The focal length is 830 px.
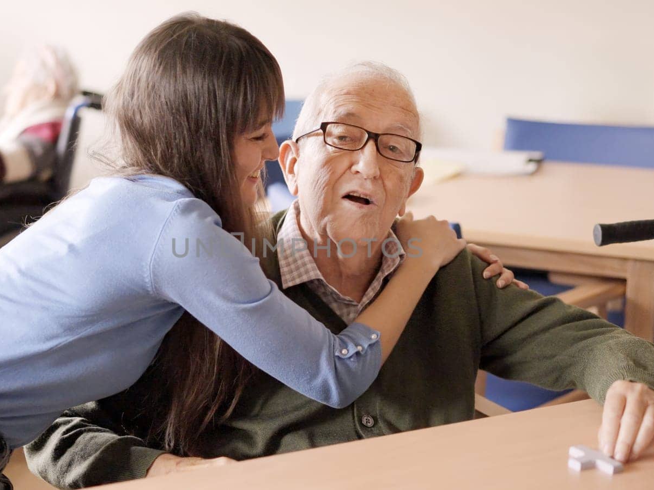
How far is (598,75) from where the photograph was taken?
375 centimetres

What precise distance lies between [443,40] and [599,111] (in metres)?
0.79

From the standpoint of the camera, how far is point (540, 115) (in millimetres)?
3904

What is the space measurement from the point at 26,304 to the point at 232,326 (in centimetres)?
30

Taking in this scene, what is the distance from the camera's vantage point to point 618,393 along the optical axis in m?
1.13

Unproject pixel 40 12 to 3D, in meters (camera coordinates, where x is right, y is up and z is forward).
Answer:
(-1.56, 1.27, 4.44)

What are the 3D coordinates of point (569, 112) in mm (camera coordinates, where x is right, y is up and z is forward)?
(1113, 608, 3850)

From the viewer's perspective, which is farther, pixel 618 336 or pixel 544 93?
pixel 544 93

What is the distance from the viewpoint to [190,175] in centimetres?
121

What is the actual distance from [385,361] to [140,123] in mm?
542

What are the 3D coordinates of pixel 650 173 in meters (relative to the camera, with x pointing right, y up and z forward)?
(1.15, 0.25, 2.99)

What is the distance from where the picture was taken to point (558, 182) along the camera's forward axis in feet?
9.16

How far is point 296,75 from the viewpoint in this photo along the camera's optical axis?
420 centimetres

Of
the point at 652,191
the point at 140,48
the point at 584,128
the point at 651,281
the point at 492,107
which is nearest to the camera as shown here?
the point at 140,48

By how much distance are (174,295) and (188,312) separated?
148mm

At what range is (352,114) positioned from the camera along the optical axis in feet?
4.66

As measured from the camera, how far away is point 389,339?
1278 millimetres

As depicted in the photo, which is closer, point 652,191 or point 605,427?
point 605,427

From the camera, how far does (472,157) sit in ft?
9.74

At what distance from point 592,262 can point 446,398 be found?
85 cm

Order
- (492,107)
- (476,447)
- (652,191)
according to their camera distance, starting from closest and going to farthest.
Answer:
1. (476,447)
2. (652,191)
3. (492,107)

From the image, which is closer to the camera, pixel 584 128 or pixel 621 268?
pixel 621 268

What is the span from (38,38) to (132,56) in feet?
11.8
